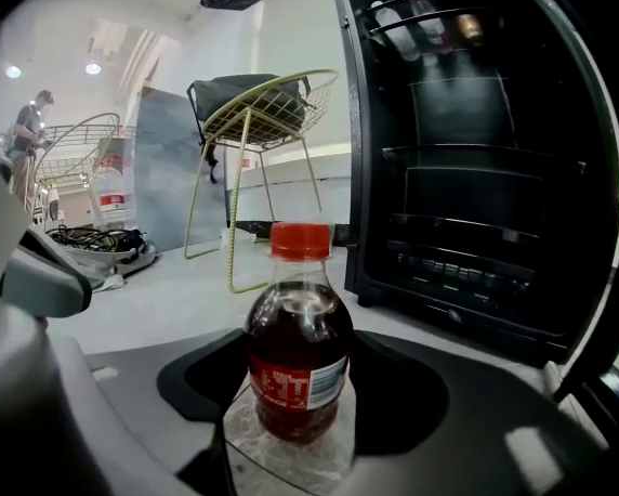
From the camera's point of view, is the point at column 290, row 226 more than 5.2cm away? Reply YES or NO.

YES

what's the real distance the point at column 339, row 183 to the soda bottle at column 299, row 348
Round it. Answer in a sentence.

distance from the point at column 339, row 183 to the soda bottle at column 299, row 348 is roughly 72cm

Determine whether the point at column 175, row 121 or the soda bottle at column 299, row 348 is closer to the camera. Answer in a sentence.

Of the point at column 175, row 121 and the soda bottle at column 299, row 348, nearest the camera position is the soda bottle at column 299, row 348.

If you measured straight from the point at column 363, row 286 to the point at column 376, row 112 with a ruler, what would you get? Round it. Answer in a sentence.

The direct distance between the point at column 363, row 286 and the point at column 376, row 112 works out to 29cm.

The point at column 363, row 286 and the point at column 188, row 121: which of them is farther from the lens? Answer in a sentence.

Out of the point at column 363, row 286 and the point at column 188, row 121, the one further from the camera is the point at column 188, row 121.

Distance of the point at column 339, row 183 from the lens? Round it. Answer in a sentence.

The estimated depth of the point at column 339, row 183 from the camera is 69cm.

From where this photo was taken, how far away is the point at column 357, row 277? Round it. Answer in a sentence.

From where the picture was taken, the point at column 357, row 277 is about 28cm away.

